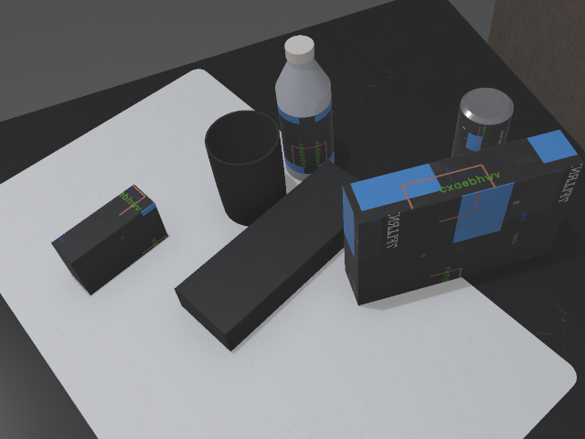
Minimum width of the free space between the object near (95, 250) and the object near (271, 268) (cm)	8.2cm
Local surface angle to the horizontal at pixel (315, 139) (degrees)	90 deg
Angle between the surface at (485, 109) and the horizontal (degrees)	0 deg
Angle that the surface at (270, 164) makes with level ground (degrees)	90 deg
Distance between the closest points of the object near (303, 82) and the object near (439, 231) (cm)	13.2cm
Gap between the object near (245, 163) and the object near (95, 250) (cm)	7.0cm
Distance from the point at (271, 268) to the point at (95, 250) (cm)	18.5cm
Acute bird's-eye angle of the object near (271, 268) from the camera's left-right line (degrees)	45 deg
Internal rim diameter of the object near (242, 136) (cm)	7.6cm
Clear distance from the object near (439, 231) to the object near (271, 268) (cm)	2.1cm
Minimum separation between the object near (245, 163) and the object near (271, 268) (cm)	0.6cm
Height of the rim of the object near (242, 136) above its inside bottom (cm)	10.7cm
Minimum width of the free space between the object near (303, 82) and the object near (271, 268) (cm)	0.7cm
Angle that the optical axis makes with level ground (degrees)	53 deg
